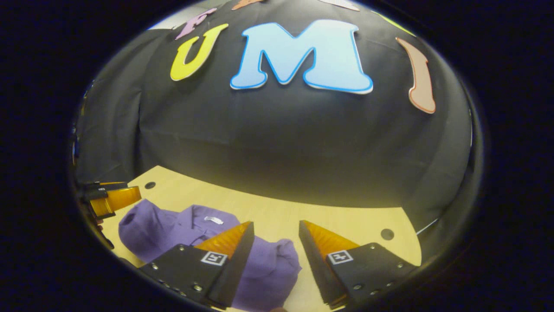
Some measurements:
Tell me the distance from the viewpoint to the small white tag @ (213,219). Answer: 285 mm
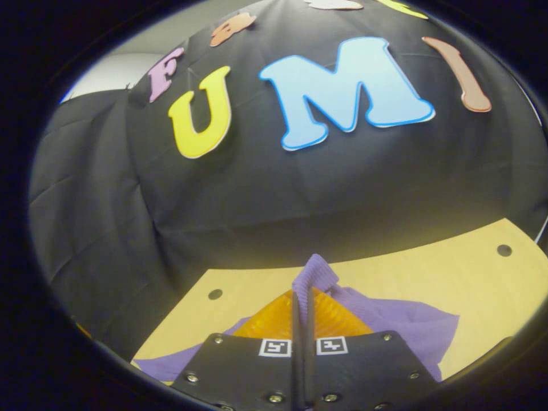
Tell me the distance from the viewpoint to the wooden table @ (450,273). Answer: 228 mm
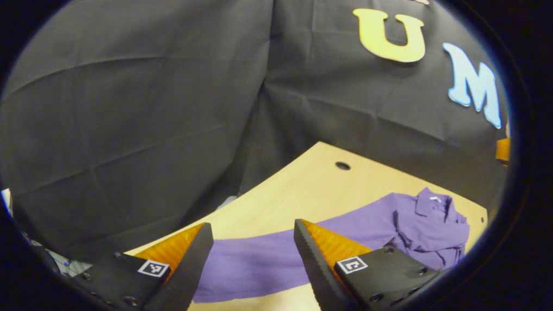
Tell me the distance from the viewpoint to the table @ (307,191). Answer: 420 mm
